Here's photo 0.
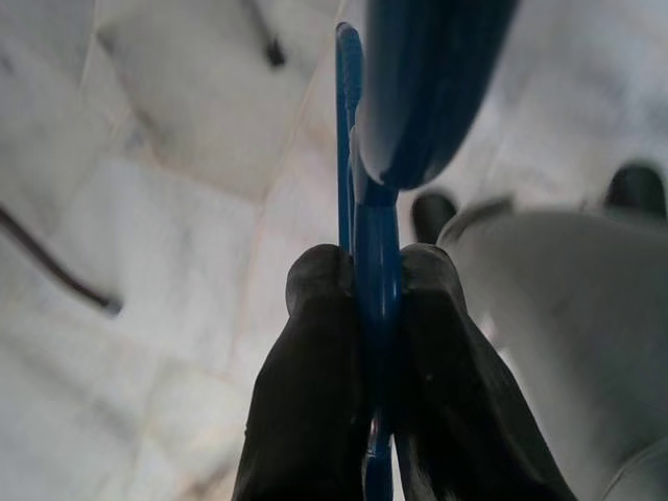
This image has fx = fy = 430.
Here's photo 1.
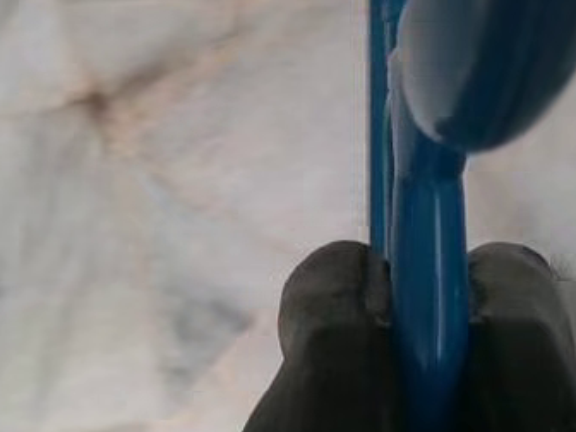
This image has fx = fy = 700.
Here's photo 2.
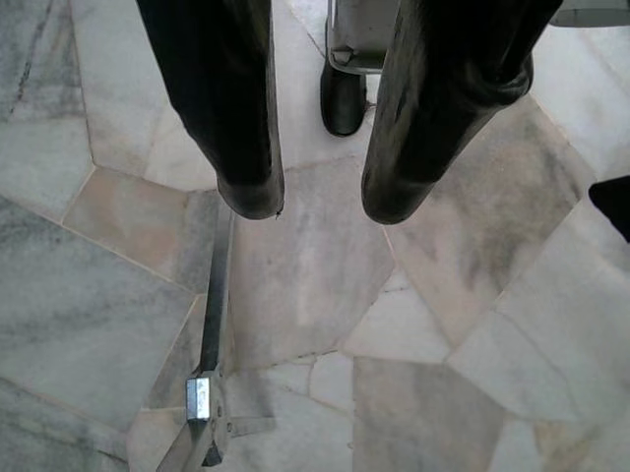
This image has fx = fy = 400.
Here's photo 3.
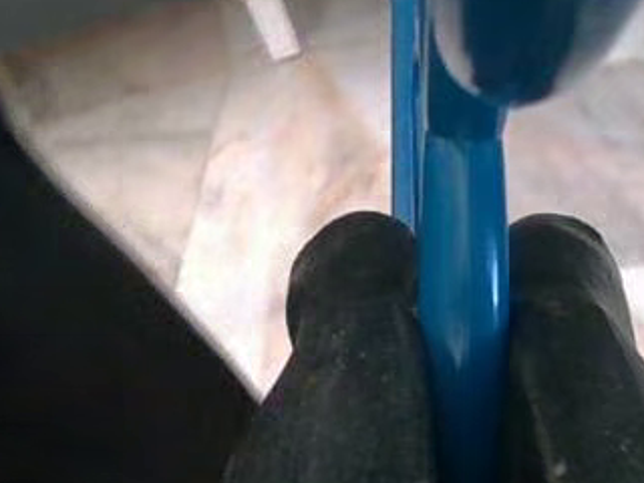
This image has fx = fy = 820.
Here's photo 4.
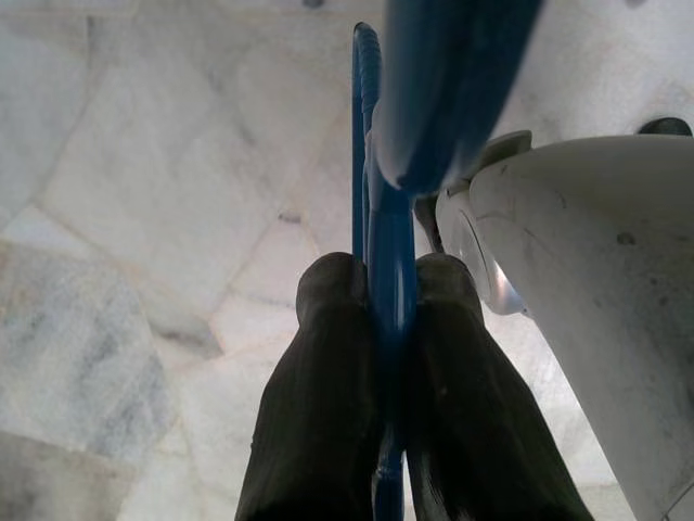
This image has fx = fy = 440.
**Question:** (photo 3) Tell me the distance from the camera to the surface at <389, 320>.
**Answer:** 74 millimetres.

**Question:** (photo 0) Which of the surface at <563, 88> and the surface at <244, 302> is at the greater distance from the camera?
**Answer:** The surface at <244, 302>.

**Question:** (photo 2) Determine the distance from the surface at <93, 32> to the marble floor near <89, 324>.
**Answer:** 470 millimetres.

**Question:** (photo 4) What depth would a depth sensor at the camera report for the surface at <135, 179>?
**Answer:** 632 millimetres.

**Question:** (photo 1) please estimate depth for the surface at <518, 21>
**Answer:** 60 millimetres.

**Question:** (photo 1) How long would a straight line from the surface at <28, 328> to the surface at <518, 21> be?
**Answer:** 741 millimetres.

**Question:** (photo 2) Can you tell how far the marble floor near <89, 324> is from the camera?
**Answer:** 651 millimetres.

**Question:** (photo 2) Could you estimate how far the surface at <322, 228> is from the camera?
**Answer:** 659 millimetres.

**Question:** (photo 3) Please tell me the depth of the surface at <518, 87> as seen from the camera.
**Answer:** 68 millimetres.

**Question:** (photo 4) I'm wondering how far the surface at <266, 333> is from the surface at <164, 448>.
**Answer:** 267 millimetres.

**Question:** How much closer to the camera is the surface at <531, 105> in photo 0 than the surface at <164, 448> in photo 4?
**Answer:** 143 millimetres.

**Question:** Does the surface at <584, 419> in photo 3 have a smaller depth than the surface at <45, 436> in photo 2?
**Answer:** Yes.

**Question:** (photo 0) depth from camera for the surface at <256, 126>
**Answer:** 604 millimetres.

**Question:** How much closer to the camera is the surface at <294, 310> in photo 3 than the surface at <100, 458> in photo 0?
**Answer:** 686 millimetres.

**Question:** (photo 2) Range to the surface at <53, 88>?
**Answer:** 630 millimetres.

